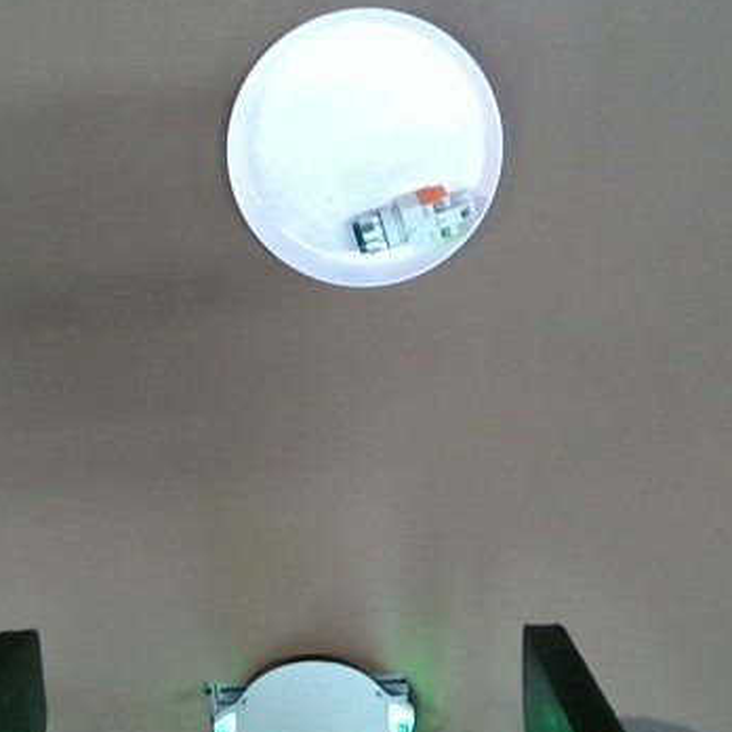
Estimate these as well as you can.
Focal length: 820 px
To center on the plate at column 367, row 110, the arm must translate right.
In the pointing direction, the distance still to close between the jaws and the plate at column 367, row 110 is 405 mm.
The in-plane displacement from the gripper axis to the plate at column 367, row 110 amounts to 35 mm to the right and 172 mm up.
